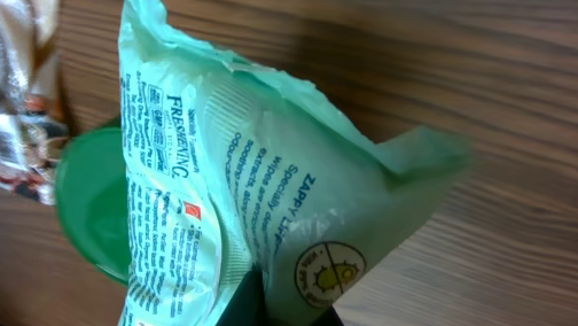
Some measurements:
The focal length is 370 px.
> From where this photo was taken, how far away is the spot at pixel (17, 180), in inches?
About 9.5 in
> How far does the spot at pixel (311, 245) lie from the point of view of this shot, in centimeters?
About 7.5 cm
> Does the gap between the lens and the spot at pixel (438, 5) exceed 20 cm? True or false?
False
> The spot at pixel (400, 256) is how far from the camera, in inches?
About 7.8 in
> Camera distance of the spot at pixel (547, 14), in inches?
About 5.4 in
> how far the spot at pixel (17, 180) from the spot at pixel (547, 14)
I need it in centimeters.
About 30.2 cm
